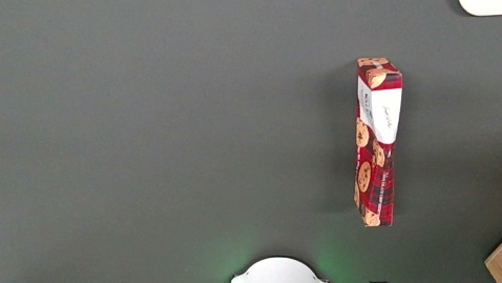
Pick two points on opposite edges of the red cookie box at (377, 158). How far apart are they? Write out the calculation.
Real size ≈ 24.8 cm
Opposite edges: (375, 226), (380, 58)
Size in the image = √((380 − 375)² + (226 − 58)²) = 168 px
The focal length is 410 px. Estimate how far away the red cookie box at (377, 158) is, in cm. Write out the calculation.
Distance from the camera = focal length × real size ÷ size in the image = 410 × 24.8 ÷ 168 = 60.5 cm
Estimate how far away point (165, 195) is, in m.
0.714
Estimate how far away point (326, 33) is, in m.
0.575
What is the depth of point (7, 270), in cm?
81.7
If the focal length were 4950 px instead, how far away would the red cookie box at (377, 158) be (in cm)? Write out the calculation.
Distance from the camera = focal length × real size ÷ size in the image = 4950 × 24.8 ÷ 168 = 730.7 cm
